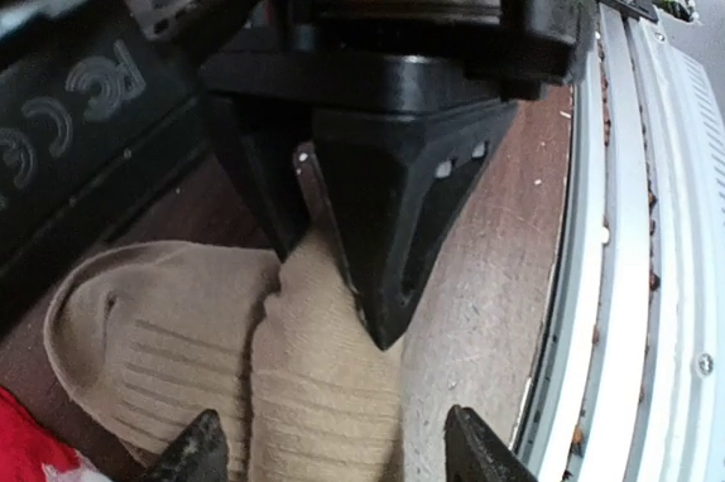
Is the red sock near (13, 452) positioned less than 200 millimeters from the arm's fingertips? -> Yes
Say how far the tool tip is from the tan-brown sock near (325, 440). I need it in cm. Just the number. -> 0.4
